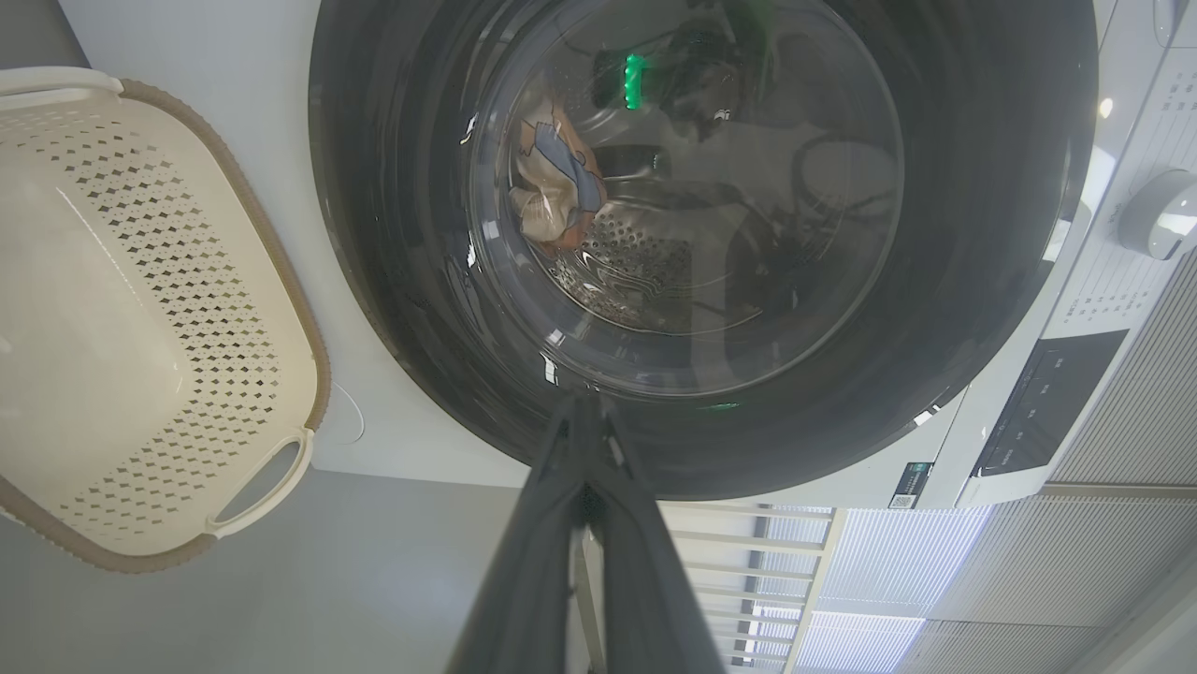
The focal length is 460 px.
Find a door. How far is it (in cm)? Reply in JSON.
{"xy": [981, 282], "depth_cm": 25.1}
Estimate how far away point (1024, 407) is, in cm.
34.4
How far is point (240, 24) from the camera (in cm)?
27.8
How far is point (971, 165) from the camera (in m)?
0.24
